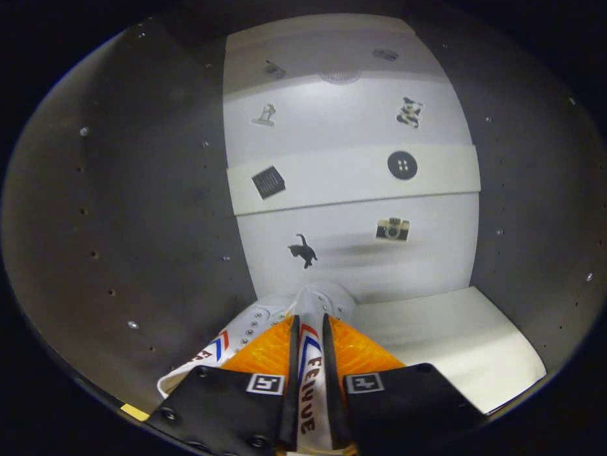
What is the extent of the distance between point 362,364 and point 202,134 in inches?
11.26

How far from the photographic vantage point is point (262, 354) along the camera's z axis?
9.0 cm

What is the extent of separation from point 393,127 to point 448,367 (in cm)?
31.1

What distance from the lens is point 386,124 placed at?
0.729 ft

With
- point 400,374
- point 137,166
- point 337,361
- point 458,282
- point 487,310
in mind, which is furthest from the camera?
point 458,282

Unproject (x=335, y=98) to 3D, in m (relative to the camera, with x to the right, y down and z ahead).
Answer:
(0.038, -0.194, 0.227)

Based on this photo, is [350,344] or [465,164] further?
[465,164]

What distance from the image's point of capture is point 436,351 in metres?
0.148

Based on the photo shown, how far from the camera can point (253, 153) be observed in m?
0.259

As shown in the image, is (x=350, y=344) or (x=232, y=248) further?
(x=232, y=248)

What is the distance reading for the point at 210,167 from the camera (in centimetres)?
23.1

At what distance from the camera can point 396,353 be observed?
6.46 inches

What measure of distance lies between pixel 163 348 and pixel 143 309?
0.131 feet

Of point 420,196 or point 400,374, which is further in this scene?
point 420,196

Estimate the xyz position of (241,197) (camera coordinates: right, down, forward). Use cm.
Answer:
(-8.3, -4.7, 27.3)

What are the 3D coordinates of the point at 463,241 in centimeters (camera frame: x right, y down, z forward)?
(21.9, 1.9, 23.4)

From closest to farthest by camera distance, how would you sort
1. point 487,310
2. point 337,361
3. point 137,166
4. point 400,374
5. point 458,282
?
point 400,374 → point 337,361 → point 137,166 → point 487,310 → point 458,282

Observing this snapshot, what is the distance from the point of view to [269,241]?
0.918 ft

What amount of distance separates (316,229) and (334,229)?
0.072 ft

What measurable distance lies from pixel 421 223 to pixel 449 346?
0.174 meters

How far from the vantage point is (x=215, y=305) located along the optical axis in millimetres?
202

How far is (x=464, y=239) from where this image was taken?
233 mm
